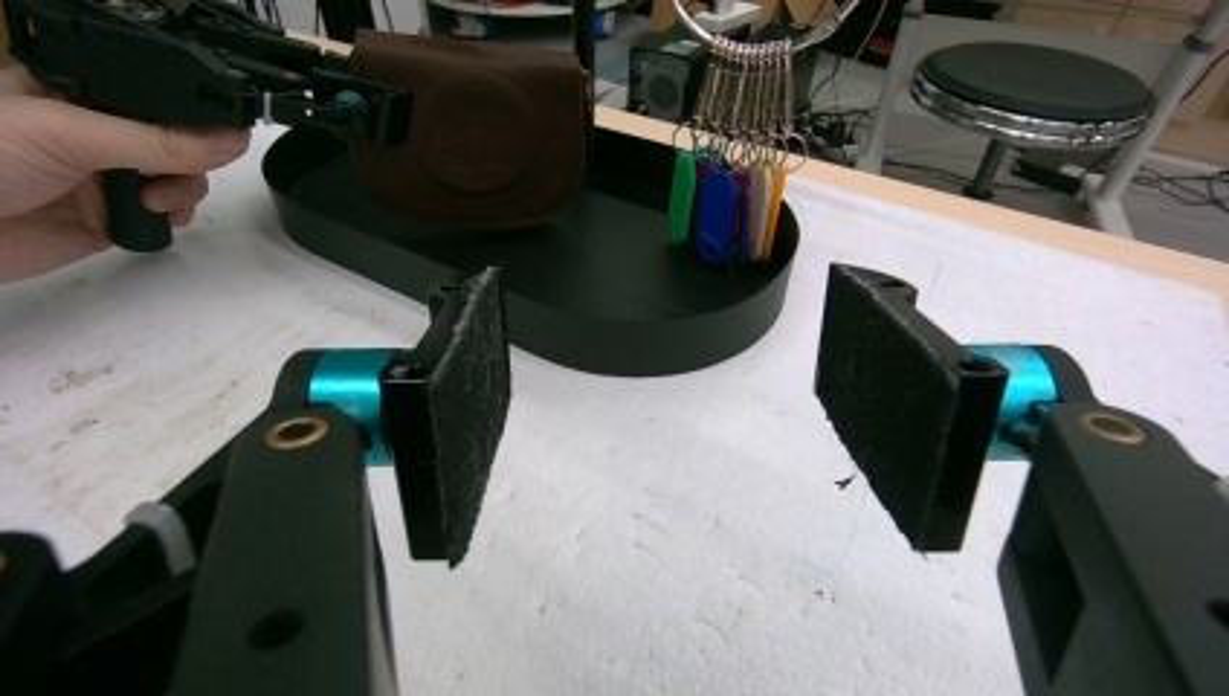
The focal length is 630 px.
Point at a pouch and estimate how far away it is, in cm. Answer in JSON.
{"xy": [471, 131], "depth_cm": 28.4}
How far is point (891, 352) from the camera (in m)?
0.089
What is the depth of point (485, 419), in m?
0.102
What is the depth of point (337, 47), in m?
0.611
